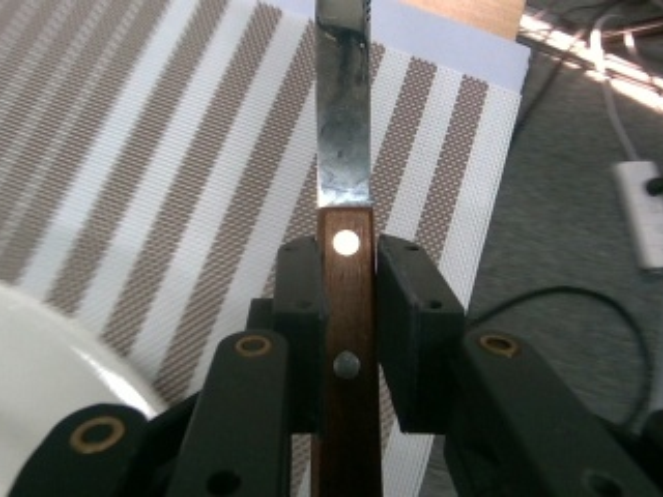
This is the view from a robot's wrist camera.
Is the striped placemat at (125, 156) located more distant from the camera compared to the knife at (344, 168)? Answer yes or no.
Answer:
yes
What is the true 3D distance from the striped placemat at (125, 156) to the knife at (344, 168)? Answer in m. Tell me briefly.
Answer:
The striped placemat at (125, 156) and the knife at (344, 168) sit about 0.102 metres from each other.
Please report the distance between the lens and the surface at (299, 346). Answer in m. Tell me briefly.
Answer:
From the viewpoint of this photo, the surface at (299, 346) is 0.076 metres away.
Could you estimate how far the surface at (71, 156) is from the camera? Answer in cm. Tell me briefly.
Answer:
The camera is separated from the surface at (71, 156) by 15.9 centimetres.
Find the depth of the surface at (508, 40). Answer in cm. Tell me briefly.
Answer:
The surface at (508, 40) sits 19.6 centimetres from the camera.
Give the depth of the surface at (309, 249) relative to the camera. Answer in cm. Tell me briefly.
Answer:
The surface at (309, 249) appears at a camera distance of 9.7 centimetres.
